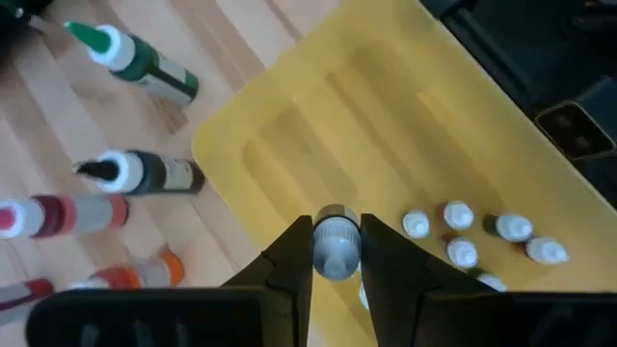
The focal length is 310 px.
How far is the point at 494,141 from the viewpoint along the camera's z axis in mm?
248

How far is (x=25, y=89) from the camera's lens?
0.342 m

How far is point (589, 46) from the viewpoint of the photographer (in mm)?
239

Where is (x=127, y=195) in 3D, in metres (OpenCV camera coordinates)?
(-0.131, 0.013, 0.221)

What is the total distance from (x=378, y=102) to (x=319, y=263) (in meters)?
0.201

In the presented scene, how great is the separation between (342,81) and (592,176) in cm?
20.6

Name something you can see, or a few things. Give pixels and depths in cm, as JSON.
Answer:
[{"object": "small pale food coloring bottle", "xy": [335, 245], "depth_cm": 9.5}, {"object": "yellow tray", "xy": [387, 125], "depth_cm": 26.5}]

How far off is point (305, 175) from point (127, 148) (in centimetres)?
18.6

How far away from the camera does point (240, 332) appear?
3.7 cm

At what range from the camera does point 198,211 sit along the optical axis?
0.294 meters

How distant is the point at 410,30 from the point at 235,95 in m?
0.159

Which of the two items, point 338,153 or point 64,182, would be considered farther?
point 64,182

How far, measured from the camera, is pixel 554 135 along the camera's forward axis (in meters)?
0.222

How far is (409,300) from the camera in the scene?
66mm

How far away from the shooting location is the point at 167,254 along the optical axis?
0.940ft

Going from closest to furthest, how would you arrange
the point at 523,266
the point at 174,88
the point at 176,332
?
1. the point at 176,332
2. the point at 523,266
3. the point at 174,88

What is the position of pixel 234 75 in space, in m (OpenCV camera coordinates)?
(-0.072, -0.095, 0.295)

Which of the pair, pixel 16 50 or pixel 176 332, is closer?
pixel 176 332
